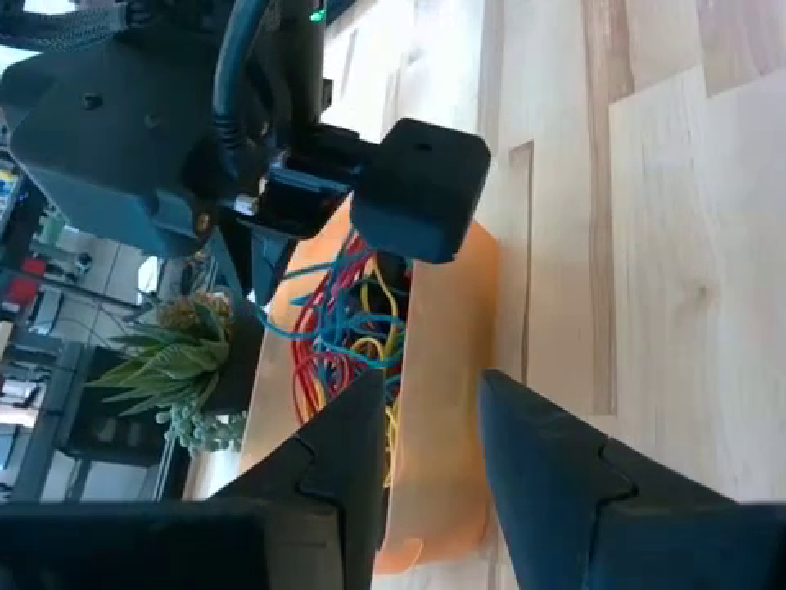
In my own camera frame, to point at the orange bin located at (439,492) I have to go down.
Projected onto the approach axis, the distance from the fingertips to the orange bin located at (439,492) comes to 3 inches.
Measured against the claw, the orange bin located at (439,492) lies right.
